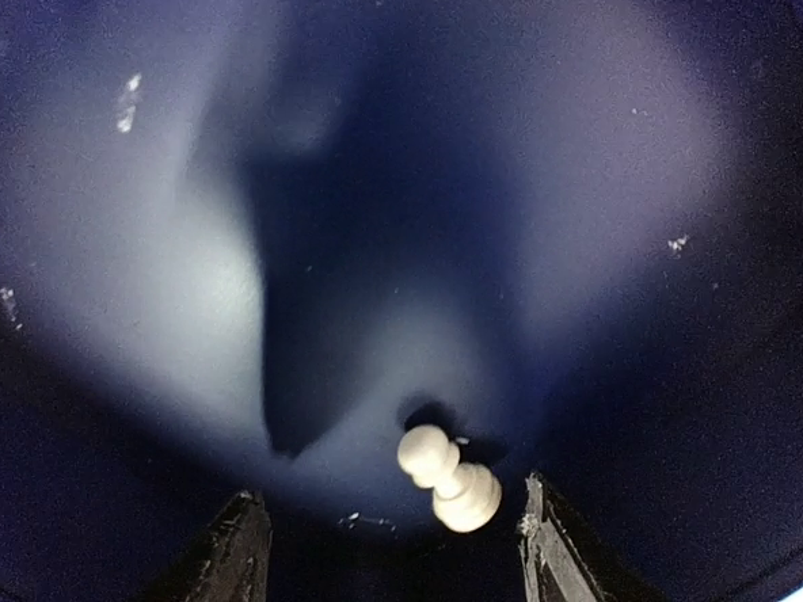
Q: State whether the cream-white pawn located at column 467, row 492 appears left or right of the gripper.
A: right
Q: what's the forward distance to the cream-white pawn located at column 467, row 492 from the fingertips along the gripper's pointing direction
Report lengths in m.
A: 0.005
